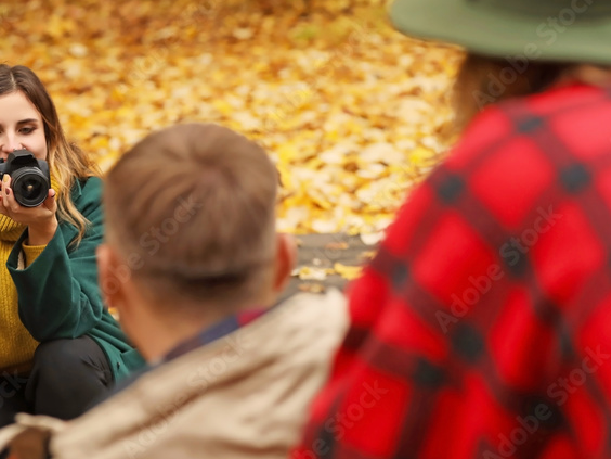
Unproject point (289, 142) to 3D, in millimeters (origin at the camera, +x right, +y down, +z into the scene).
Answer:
(-103, -561, 7439)

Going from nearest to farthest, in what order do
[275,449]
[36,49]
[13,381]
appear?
[275,449], [13,381], [36,49]

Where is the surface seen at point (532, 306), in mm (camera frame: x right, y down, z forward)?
(227, 77, 1164)

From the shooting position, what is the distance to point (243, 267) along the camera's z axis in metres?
1.66

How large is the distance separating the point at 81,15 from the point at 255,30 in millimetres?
2166

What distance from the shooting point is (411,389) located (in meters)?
1.23

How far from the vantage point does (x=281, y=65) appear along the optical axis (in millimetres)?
9373

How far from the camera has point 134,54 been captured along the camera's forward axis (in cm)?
1017

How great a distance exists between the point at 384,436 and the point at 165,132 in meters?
0.70

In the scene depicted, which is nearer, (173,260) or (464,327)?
(464,327)

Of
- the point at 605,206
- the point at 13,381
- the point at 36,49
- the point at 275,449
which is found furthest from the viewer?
the point at 36,49

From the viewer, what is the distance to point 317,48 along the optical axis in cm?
986

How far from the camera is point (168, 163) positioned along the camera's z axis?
5.48ft

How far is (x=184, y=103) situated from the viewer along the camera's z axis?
8.61m

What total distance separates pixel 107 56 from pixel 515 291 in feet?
30.5

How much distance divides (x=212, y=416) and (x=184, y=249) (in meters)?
0.24

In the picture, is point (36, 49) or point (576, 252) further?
point (36, 49)

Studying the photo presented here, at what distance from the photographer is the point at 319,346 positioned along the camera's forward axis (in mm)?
1568

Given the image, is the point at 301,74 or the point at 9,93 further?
the point at 301,74

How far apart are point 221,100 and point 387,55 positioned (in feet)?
5.45

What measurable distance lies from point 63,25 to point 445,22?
1025cm

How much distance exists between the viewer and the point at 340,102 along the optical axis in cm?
824

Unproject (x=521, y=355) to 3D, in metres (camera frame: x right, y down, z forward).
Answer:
(0.22, 0.13, 1.18)
